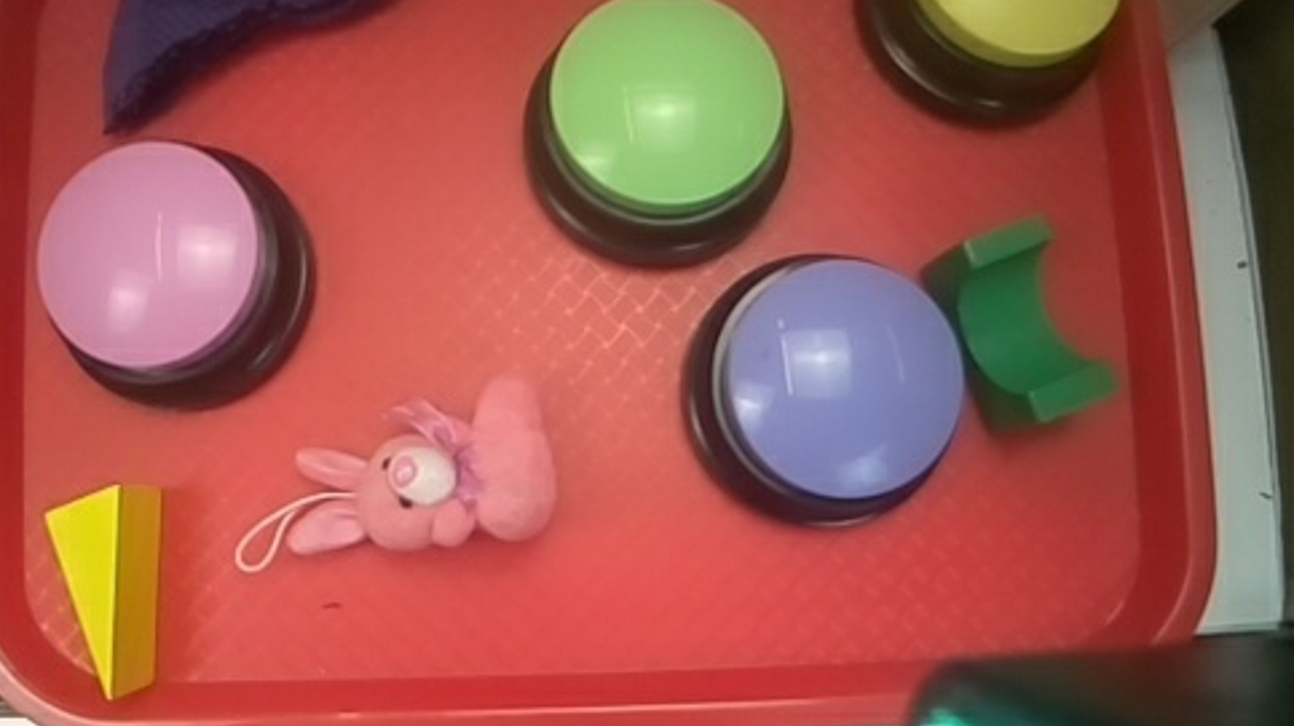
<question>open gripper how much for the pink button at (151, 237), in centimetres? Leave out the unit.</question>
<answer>6.8</answer>
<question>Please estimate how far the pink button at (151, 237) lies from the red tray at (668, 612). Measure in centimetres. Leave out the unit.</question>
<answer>19.9</answer>
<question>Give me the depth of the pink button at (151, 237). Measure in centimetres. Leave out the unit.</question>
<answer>25.9</answer>
